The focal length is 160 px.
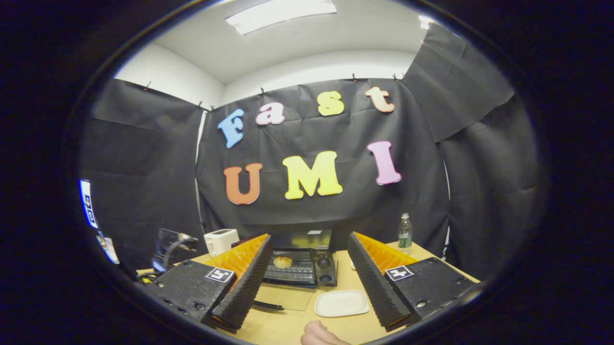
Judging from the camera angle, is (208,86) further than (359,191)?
Yes

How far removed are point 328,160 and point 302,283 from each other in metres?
0.79

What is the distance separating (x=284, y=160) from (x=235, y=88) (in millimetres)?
1710

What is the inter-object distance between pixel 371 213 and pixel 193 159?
4.297 ft

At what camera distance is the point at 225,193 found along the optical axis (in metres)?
1.02

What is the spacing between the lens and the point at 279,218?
921mm

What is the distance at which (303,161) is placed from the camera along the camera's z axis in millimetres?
990

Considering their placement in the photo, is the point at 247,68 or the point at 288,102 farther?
the point at 247,68

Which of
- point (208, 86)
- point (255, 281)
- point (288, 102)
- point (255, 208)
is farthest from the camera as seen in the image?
point (208, 86)

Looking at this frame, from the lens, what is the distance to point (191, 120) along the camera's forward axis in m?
0.89

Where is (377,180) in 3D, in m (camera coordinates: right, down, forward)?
(0.412, 0.034, 0.854)

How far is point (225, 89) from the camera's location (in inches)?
68.17

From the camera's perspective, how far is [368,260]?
9.2 cm

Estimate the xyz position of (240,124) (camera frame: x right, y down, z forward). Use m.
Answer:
(-0.565, -0.475, 1.117)

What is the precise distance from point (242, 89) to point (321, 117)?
1.40 metres

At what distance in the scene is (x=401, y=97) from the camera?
2.992 ft

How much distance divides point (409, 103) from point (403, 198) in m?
0.85

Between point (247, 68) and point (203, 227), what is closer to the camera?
point (203, 227)

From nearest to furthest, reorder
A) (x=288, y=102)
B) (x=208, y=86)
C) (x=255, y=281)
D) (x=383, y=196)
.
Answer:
1. (x=255, y=281)
2. (x=383, y=196)
3. (x=288, y=102)
4. (x=208, y=86)

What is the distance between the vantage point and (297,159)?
99.7 centimetres

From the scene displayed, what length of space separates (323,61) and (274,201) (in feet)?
6.27

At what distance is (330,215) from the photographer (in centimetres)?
87.5

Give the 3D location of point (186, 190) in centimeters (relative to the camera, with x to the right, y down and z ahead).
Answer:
(-85.4, 12.3, 81.6)
